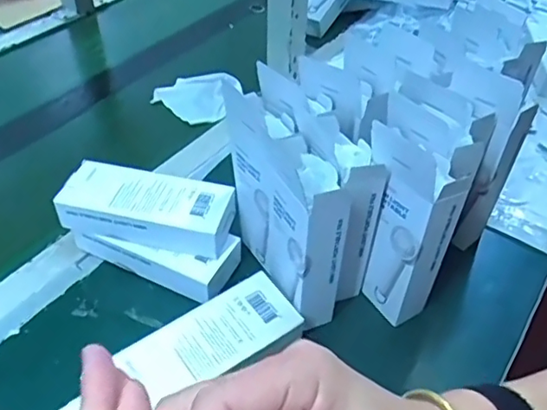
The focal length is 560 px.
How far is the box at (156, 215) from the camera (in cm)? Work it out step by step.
Edges: (58, 192), (231, 224)
Actual size ≈ 17.3 cm
Size in pixels = √((231 − 58)² + (224 − 192)²) = 176 px
Depth = focal length × actual size ÷ size in pixels = 560 × 17.3 ÷ 176 = 55.0 cm
